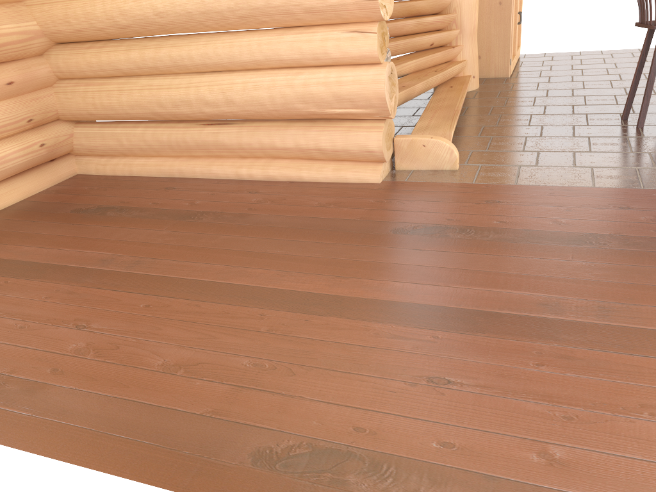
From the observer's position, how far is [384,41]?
416 centimetres

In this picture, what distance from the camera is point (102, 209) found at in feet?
14.9

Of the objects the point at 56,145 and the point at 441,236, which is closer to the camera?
the point at 441,236

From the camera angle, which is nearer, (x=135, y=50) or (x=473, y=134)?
(x=135, y=50)

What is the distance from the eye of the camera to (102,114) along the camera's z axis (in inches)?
203

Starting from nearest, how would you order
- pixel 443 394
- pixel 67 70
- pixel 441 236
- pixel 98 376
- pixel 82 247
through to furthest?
pixel 443 394 < pixel 98 376 < pixel 441 236 < pixel 82 247 < pixel 67 70

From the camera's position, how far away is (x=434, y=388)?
2.25 m

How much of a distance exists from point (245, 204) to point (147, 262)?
39.5 inches

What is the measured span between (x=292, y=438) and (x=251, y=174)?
10.0ft

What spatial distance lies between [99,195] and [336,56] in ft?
7.67

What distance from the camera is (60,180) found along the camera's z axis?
5322mm

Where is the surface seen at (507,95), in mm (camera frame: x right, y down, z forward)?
(2117, -1776, 6716)

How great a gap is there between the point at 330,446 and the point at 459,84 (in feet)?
17.9

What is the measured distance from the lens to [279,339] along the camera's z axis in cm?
266

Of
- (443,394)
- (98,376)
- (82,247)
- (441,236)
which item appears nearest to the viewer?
(443,394)

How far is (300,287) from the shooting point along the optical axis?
10.1 ft

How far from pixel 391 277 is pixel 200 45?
8.73 feet

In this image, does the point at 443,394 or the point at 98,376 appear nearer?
the point at 443,394

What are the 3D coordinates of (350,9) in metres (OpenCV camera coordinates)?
(0.15, -1.65, 3.97)

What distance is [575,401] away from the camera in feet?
6.92

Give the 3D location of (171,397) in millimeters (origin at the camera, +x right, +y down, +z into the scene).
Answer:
(-650, 629, 2359)

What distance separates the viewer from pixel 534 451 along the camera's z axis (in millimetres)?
1918

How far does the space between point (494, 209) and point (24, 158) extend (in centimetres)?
395
